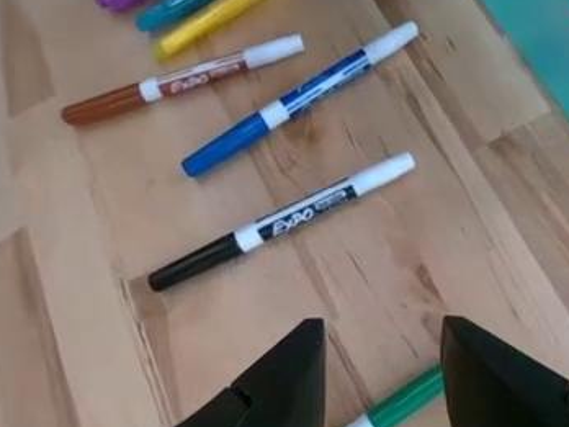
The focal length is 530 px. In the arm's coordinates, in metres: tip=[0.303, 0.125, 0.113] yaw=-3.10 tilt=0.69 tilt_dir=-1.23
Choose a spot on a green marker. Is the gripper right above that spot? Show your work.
Green marker: at (388, 414)
Where the gripper would land: (432, 374)
Gap right in the image ≈ -0.018 m
Gap up in the image ≈ -0.016 m
Image right, in the arm's axes = (cos(yaw), sin(yaw)) = (cos(-3.10), sin(-3.10)) = (-0.999, -0.042)
Image up, in the arm's axes = (-sin(yaw), cos(yaw)) = (0.042, -0.999)
Move = gap right × image right + gap up × image up = -0.018 × (-0.999, -0.042) + (-0.016) × (0.042, -0.999) = (0.017, 0.017) m
Target = tip + move = (0.303, 0.125) + (0.017, 0.017) = (0.320, 0.142) m
Distance to move = √(0.017² + 0.017²) = 0.024 m
Lined up (within 0.02 m)? 0.024 ≥ 0.02, so no
